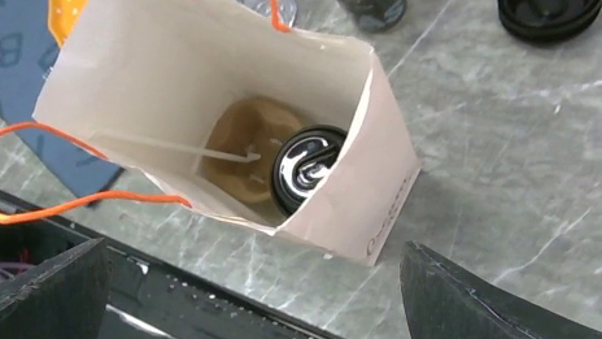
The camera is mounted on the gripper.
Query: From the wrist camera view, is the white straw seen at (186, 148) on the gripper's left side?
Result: Yes
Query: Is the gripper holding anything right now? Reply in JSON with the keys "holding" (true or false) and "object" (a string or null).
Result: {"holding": false, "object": null}
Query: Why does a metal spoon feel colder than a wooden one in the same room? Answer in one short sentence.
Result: Metal conducts heat away from your hand faster than wood does.
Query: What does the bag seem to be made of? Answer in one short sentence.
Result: It seems to be made of stiff paper.
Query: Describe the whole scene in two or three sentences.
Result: An open, pale bag with orange handles lies on a grey marbled surface, with a black-lidded container and a thin white stick-like item inside it. Other items sit around it, including something dark blue and something yellow-orange on the left and a round black object at the top right. Dark gripper fingers show at the lower left and lower right.
